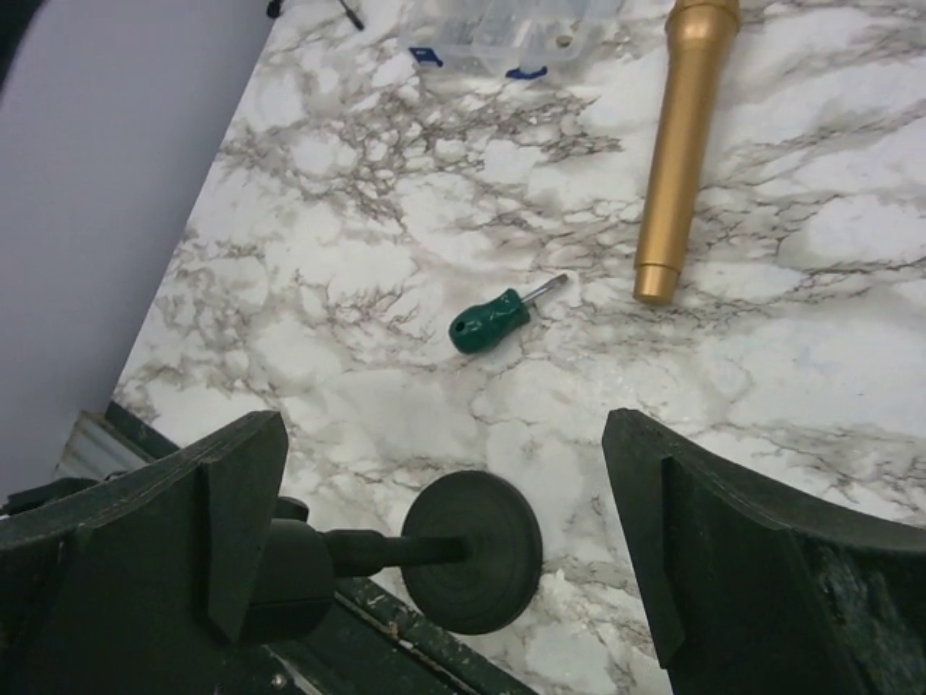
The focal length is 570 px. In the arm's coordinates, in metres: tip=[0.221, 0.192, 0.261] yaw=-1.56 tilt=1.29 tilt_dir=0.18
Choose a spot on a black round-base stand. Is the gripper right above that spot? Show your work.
Black round-base stand: at (478, 594)
Going straight down, the gripper lands at: (659, 506)
Error right in the picture ≈ -0.122 m
Error up in the picture ≈ -0.051 m
Picture right, in the arm's axes = (cos(yaw), sin(yaw)) = (cos(-1.56), sin(-1.56)) = (0.011, -1.000)
Picture up, in the arm's axes = (-sin(yaw), cos(yaw)) = (1.000, 0.011)
Move = error right · picture right + error up · picture up = -0.122 · (0.011, -1.000) + (-0.051) · (1.000, 0.011) = (-0.052, 0.121) m
Goal = tip + move = (0.221, 0.192) + (-0.052, 0.121) = (0.169, 0.313) m
Distance to move = √((-0.052)² + 0.121²) = 0.132 m
Lined up (within 0.02 m)? 0.132 ≥ 0.02, so no
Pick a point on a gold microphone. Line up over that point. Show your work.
Gold microphone: at (702, 28)
Going straight down, the gripper lands at: (659, 506)
Error right in the picture ≈ 0.080 m
Error up in the picture ≈ 0.302 m
Picture right, in the arm's axes = (cos(yaw), sin(yaw)) = (cos(-1.56), sin(-1.56)) = (0.011, -1.000)
Picture up, in the arm's axes = (-sin(yaw), cos(yaw)) = (1.000, 0.011)
Move = error right · picture right + error up · picture up = 0.080 · (0.011, -1.000) + 0.302 · (1.000, 0.011) = (0.303, -0.077) m
Goal = tip + move = (0.221, 0.192) + (0.303, -0.077) = (0.524, 0.115) m
Distance to move = √(0.303² + (-0.077)²) = 0.313 m
Lined up before the move (within 0.02 m)? 0.313 ≥ 0.02, so no
